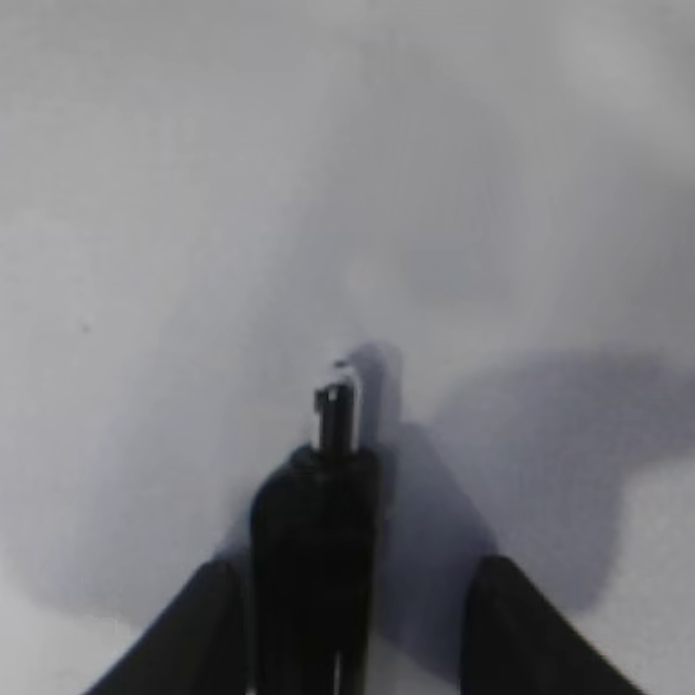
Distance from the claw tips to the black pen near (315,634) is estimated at 0.5 inches.
